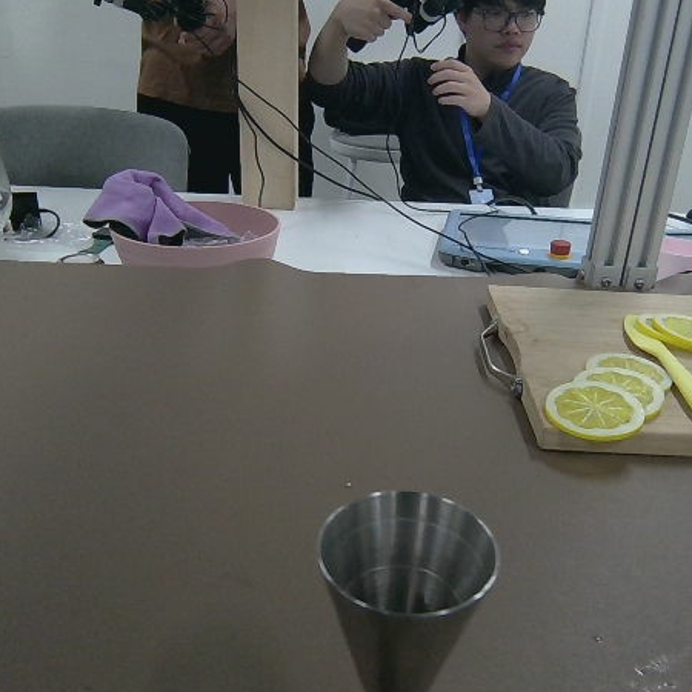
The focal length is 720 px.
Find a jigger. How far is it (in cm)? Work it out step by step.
Pixel: (409, 560)
Opposite edges: (384, 492), (445, 658)
Size in pixels = √((445 − 384)² + (658 − 492)²) = 177 px
Real size ≈ 4.7 cm
Depth = focal length × real size ÷ size in pixels = 720 × 4.7 ÷ 177 = 19.1 cm
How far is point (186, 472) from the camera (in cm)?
40.1
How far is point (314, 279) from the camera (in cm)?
68.0
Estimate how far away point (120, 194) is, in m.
0.81
